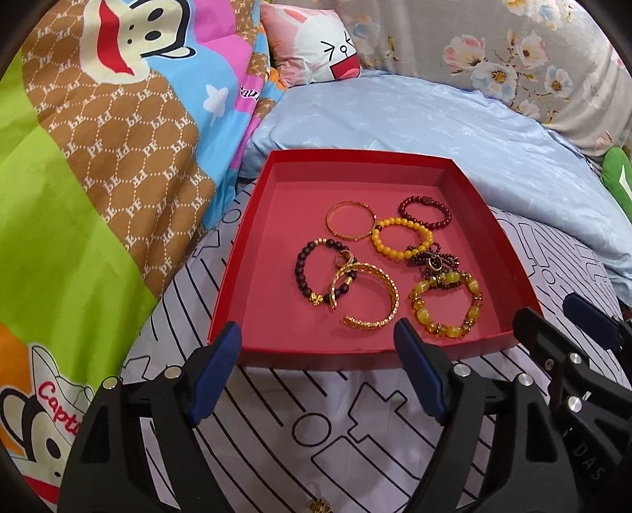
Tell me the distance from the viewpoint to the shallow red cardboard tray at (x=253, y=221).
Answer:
22.3 centimeters
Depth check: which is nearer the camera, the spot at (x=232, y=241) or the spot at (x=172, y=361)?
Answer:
The spot at (x=172, y=361)
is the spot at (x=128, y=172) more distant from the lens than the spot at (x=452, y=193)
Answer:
No
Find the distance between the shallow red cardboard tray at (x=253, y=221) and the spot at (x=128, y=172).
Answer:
13.9 centimeters
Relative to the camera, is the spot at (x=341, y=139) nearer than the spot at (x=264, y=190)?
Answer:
No
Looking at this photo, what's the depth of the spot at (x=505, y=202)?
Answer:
27.1 centimeters
